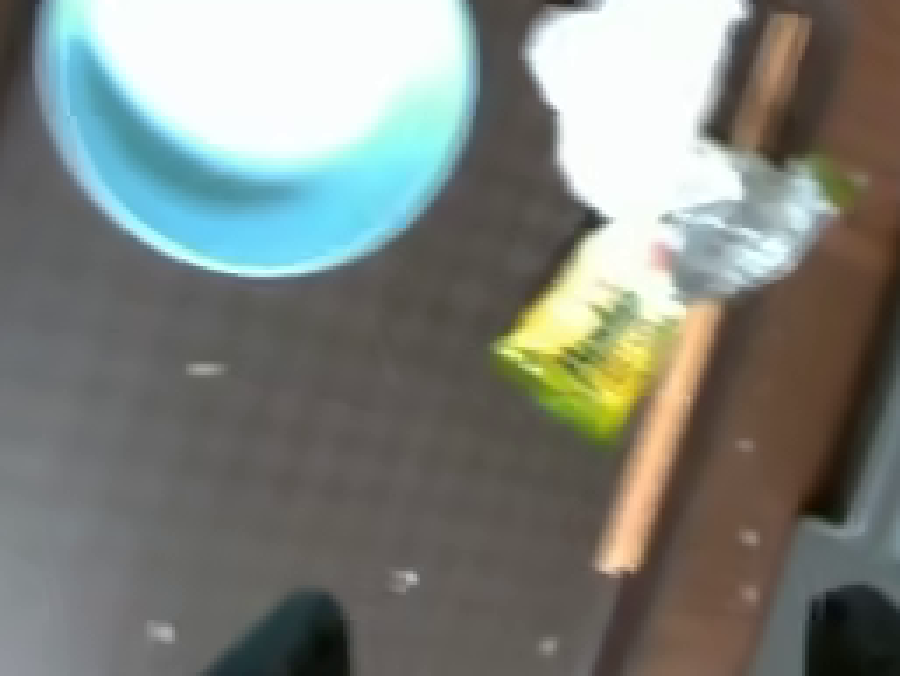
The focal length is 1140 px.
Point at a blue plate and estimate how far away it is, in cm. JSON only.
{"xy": [250, 12], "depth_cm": 35.8}
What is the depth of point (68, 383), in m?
0.353
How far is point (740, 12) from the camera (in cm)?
45.3
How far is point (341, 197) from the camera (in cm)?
36.3
